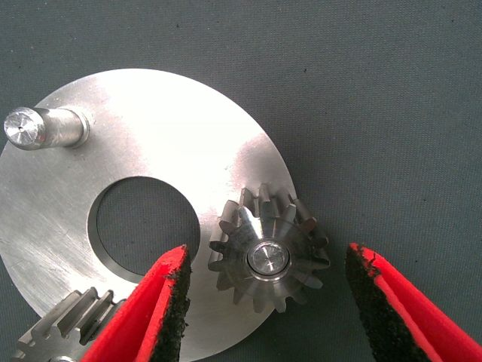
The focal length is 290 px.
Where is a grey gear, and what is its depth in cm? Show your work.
Location: (268, 256)
Endpoints: (214, 229), (317, 269)
Apparent size = √((317 - 214)² + (269 - 229)²) = 110 px
True size ≈ 3.7 cm
Distance from the camera = focal length · true size / apparent size = 290 · 3.7 / 110 = 9.8 cm
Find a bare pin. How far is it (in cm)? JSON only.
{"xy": [42, 127], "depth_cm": 9.1}
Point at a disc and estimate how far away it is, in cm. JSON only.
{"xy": [151, 136], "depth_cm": 11.6}
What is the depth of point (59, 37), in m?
0.116
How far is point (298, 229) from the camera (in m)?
0.092
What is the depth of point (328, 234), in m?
0.130
